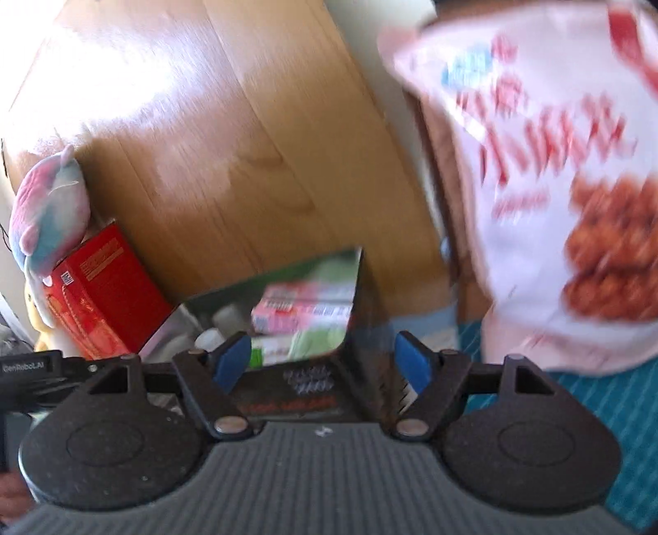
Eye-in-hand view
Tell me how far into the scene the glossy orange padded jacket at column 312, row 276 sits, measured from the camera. The camera can't see the glossy orange padded jacket from here.
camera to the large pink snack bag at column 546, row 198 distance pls 116 mm from the camera.
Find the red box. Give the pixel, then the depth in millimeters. column 103, row 296, 306 mm
